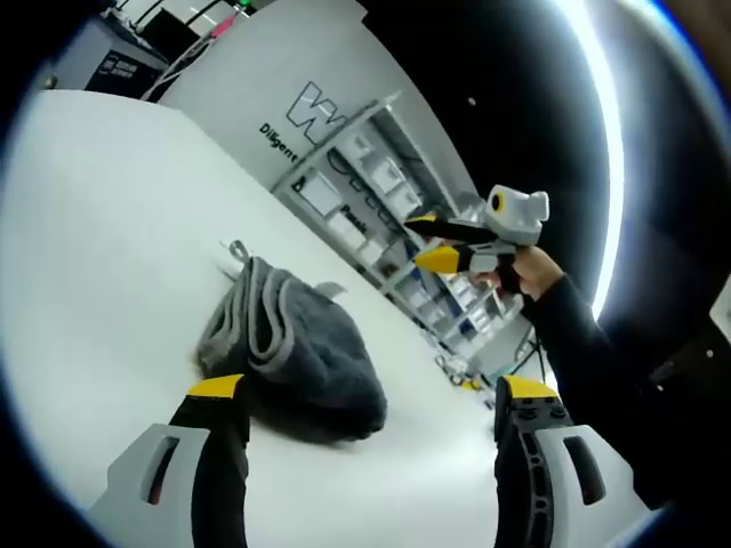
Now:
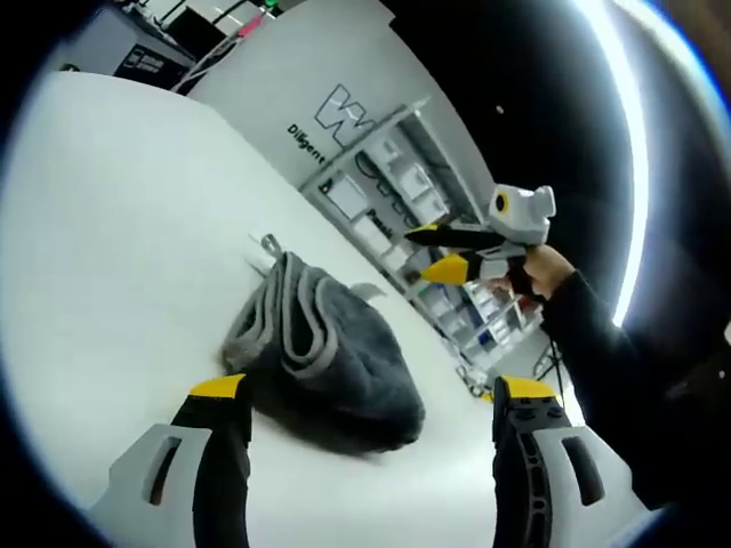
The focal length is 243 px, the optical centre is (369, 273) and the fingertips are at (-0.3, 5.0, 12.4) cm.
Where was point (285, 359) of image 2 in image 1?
[250, 356]
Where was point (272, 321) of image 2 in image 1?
[239, 322]
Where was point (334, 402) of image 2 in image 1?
[296, 393]
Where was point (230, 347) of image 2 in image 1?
[204, 348]
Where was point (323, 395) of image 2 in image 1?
[286, 387]
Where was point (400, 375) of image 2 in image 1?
[361, 366]
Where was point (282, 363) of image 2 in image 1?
[248, 360]
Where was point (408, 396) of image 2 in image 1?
[367, 385]
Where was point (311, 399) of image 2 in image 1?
[275, 390]
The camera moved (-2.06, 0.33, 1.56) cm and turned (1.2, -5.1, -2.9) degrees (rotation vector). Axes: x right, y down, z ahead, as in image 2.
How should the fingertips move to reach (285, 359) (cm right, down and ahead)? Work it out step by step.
In image 1: (250, 356)
Lens distortion: too large to triangulate
Depth by eye ≈ 14.9 cm
Right of the camera ≈ -5.7 cm
Down from the camera ≈ 5.8 cm
Offset = (right, down, depth) - fingertips = (-5.7, 5.8, 14.9) - (-0.3, 5.0, 12.4) = (-5.4, 0.8, 2.5) cm
Between the fingers? no
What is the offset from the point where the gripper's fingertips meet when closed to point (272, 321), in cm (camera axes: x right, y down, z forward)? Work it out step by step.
In image 1: (239, 322)
Lens distortion: too large to triangulate
Depth by eye ≈ 17.3 cm
Right of the camera ≈ -7.5 cm
Down from the camera ≈ 3.7 cm
Offset = (right, down, depth) - fingertips = (-7.5, 3.7, 17.3) - (-0.3, 5.0, 12.4) = (-7.2, -1.3, 4.9) cm
Between the fingers? no
